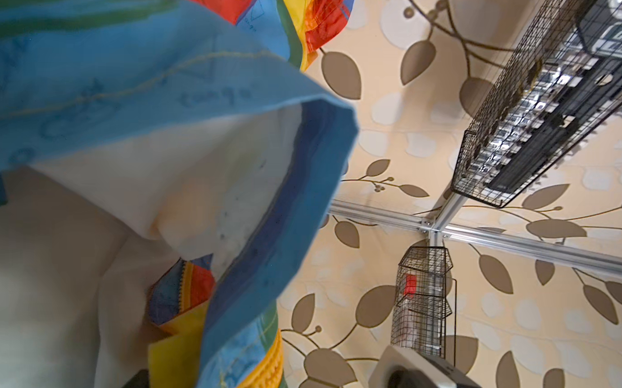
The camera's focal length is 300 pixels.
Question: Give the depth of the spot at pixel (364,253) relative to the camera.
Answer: ~924 millimeters

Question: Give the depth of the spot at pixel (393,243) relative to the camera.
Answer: ~941 millimeters

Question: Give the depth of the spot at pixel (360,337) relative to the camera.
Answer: ~796 millimeters

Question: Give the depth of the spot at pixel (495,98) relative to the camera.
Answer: ~503 millimeters

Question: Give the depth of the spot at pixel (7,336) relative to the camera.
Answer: ~119 millimeters

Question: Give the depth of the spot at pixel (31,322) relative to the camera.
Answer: ~129 millimeters

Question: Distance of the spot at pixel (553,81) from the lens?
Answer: ~394 millimeters

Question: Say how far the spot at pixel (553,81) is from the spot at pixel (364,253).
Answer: ~619 millimeters

